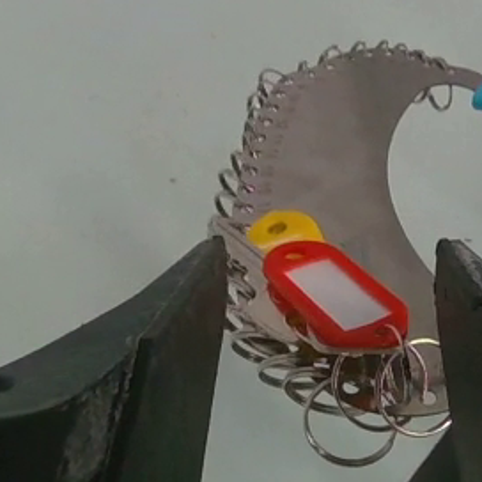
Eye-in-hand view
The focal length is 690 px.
Planning a pinch grasp: is the small red-headed key narrower than the 5 cm finger gap? Answer yes or no. Answer: Yes.
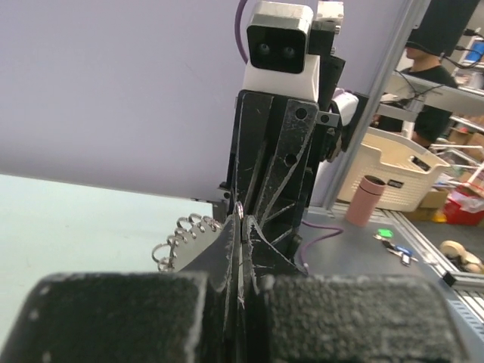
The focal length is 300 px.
Planning a pinch grasp: is the pink bottle narrower than the 12 cm finger gap? Answer yes or no. Answer: Yes.
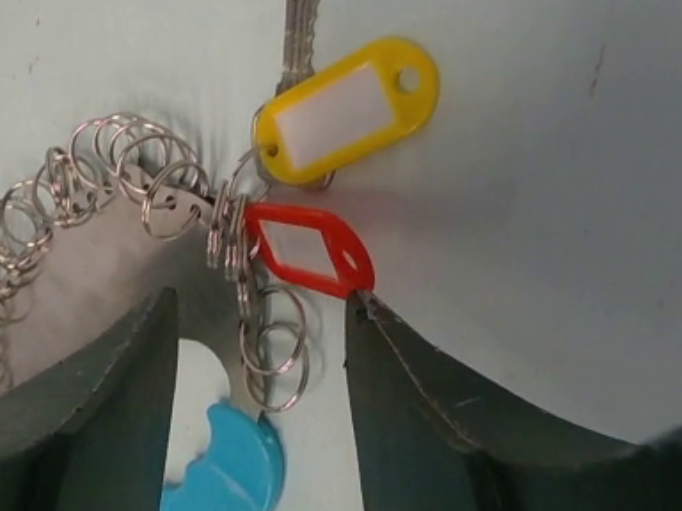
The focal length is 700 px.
Planning a pinch grasp: is the yellow tag narrower than the 4 cm finger gap? Answer yes or no. Answer: Yes.
